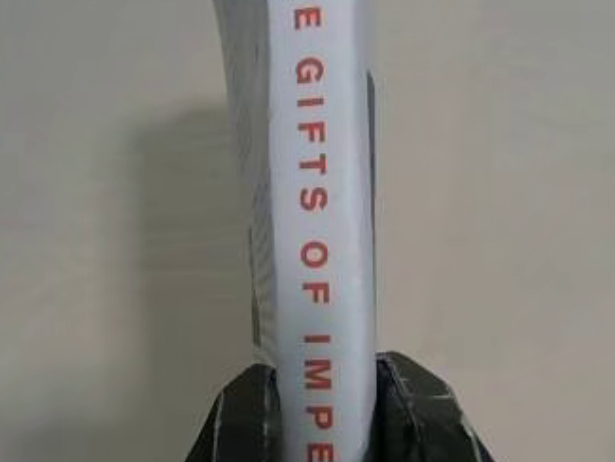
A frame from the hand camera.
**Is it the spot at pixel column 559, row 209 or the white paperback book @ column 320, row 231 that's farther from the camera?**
The spot at pixel column 559, row 209.

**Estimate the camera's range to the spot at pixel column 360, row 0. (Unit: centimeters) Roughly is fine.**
10 cm or so.

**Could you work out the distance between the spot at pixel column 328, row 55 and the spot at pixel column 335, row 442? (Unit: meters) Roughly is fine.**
Looks like 0.05 m.

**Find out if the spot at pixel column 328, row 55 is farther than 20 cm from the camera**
Nope.

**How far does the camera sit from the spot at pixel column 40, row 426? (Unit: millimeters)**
The depth is 319 mm.

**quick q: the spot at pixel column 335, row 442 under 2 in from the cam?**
Nope.

